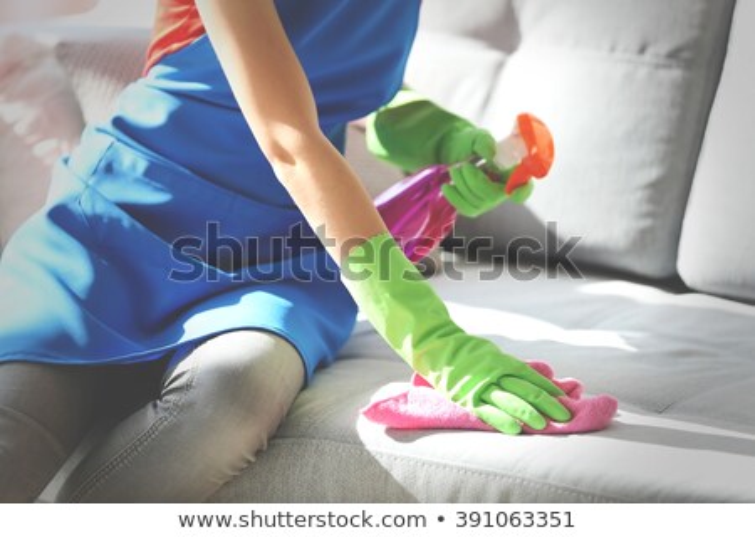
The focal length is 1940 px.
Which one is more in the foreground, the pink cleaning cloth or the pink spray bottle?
The pink cleaning cloth.
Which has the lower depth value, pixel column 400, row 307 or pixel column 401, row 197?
Pixel column 400, row 307.
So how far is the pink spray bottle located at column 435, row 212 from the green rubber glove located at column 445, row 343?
~42 cm.
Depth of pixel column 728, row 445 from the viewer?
~186 cm.
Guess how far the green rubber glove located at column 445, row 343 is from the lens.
~187 cm.
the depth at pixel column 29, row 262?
~206 cm.
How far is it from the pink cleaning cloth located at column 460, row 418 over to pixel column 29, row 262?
~50 cm.
